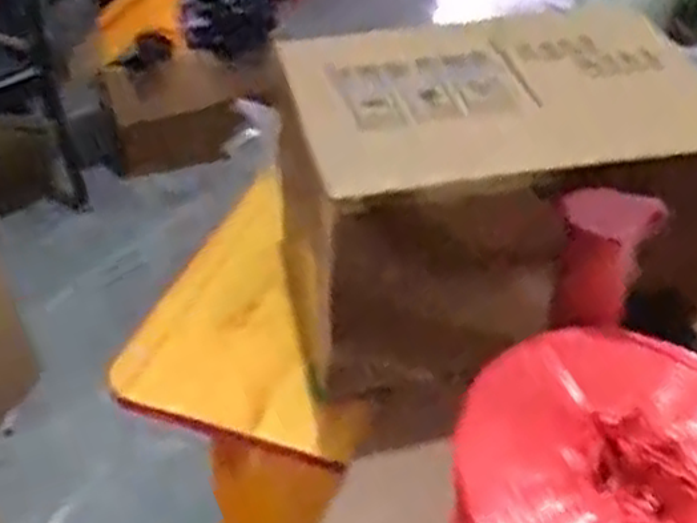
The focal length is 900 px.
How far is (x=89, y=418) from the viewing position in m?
1.810

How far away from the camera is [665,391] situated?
760 millimetres

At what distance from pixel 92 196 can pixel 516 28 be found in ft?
5.515

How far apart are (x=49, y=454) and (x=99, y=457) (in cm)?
10.4

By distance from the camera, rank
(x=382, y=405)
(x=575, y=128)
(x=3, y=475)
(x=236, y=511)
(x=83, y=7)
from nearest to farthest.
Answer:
(x=382, y=405), (x=575, y=128), (x=236, y=511), (x=3, y=475), (x=83, y=7)

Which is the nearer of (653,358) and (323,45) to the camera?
(653,358)

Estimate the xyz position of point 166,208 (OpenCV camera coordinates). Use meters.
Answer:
(-0.446, -0.131, 2.202)

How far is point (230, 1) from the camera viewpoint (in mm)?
2147

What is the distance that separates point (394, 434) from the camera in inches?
34.52

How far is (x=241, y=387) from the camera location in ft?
3.067

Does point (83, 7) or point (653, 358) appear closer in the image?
point (653, 358)

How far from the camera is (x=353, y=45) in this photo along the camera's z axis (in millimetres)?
909

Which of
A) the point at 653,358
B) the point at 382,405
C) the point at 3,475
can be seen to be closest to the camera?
the point at 653,358

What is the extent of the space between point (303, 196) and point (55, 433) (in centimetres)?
119.3

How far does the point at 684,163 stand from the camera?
2.611ft

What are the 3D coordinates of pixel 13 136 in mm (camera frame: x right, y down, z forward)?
(-857, -320, 2295)

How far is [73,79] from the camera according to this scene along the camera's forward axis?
6.838ft

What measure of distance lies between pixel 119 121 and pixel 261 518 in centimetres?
137.2

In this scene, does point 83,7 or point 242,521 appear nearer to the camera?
point 242,521

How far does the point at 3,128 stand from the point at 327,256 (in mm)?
1677

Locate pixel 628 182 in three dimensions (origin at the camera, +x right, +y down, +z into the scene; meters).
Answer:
(0.241, -0.068, 0.776)

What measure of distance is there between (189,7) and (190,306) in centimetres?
129.9

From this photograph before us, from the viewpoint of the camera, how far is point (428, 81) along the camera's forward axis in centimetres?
87.5
